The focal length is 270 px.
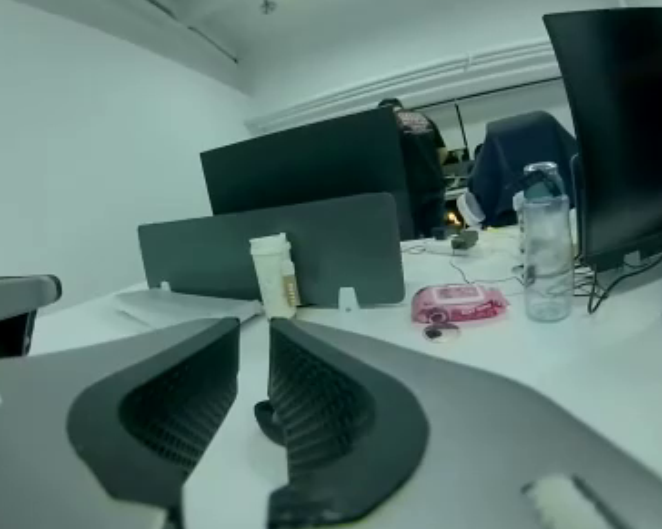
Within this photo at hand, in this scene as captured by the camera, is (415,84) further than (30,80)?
Yes

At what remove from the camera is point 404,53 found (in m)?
2.480

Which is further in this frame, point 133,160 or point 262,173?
point 133,160

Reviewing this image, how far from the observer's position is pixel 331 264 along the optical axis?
0.634m

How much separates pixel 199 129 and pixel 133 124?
0.772 meters

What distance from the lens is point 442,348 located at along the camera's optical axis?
47.0 cm

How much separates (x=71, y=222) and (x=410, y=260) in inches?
67.99

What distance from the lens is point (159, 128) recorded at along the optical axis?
1.712 m

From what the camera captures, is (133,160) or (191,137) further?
(191,137)

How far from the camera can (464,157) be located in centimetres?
296.8

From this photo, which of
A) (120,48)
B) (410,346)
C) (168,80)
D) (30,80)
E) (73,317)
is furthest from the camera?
(168,80)

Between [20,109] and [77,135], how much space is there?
0.391 meters

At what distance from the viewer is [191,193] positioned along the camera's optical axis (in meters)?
2.076

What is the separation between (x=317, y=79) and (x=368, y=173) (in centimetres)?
287.3

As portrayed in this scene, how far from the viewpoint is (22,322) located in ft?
0.508

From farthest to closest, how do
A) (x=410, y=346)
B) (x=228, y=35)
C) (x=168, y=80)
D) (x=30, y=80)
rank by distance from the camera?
(x=228, y=35)
(x=168, y=80)
(x=30, y=80)
(x=410, y=346)

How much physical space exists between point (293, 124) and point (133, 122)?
1949 millimetres

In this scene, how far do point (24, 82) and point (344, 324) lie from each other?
6.679 ft

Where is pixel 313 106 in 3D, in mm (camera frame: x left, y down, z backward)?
(129, -1783, -2798)

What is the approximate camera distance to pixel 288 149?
2.343 feet

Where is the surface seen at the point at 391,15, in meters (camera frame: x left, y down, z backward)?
(-0.883, -2.682, -2.337)

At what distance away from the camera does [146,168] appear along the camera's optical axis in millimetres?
1618

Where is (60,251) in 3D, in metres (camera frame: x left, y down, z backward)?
(1.451, 0.035, -1.069)
